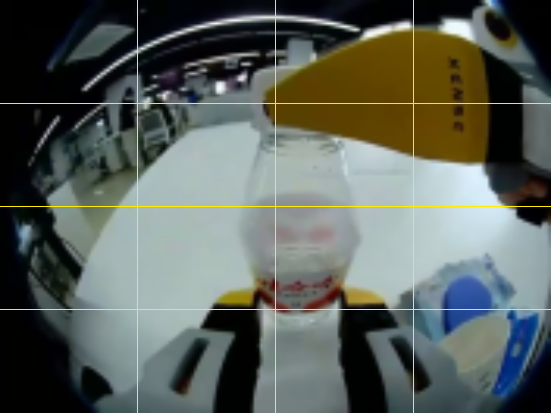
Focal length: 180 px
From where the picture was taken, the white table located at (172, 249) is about 8.1 inches away.
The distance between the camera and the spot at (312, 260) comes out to 3.0 inches.
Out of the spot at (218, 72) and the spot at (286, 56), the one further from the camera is the spot at (286, 56).
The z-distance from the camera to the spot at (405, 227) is 9.6 inches.
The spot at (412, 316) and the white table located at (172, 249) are 11.6 inches apart.
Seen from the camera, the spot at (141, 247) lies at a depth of 7.9 inches.
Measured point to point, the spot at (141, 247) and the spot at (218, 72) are 126.8 inches apart.
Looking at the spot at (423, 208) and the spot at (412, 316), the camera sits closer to the spot at (412, 316).
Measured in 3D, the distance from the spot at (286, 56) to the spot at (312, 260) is 233.5 inches.
